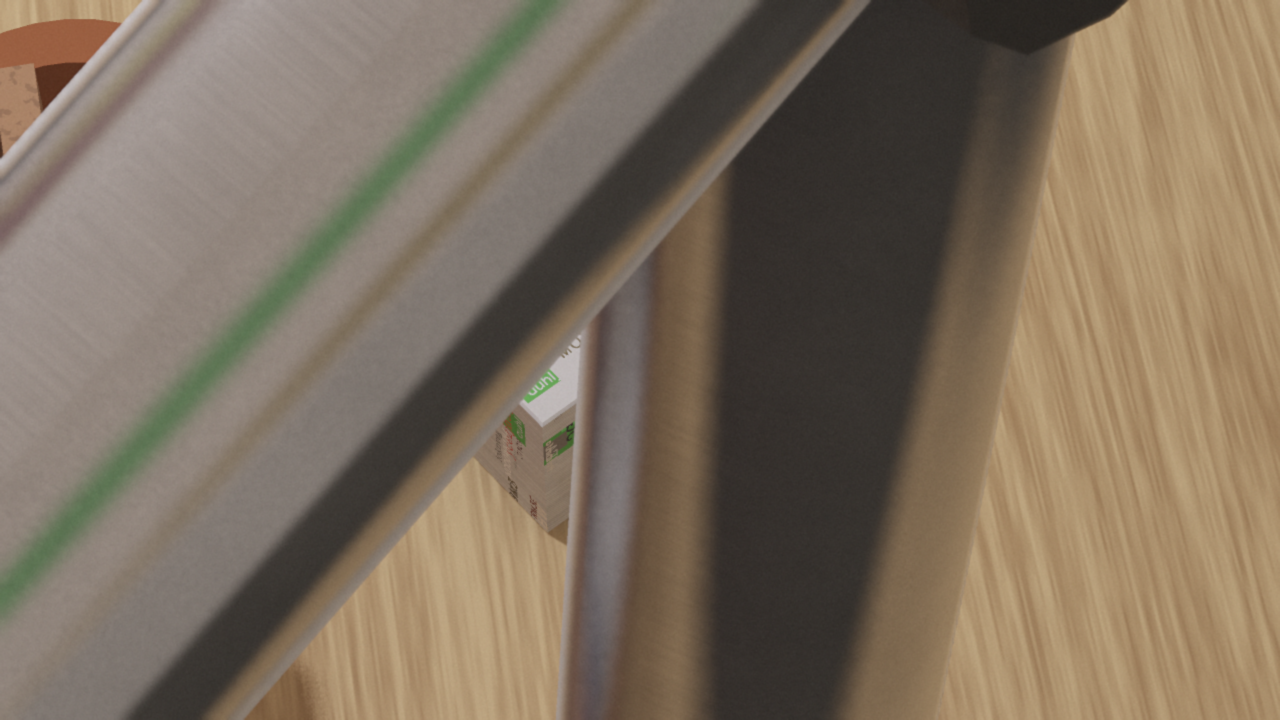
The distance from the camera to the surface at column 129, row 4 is 1.42 metres.
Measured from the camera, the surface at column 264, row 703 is 1.27 metres away.
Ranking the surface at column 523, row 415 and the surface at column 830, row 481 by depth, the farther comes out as the surface at column 523, row 415.
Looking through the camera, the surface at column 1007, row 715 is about 1.27 metres away.
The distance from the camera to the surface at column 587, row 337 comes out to 0.73 metres.
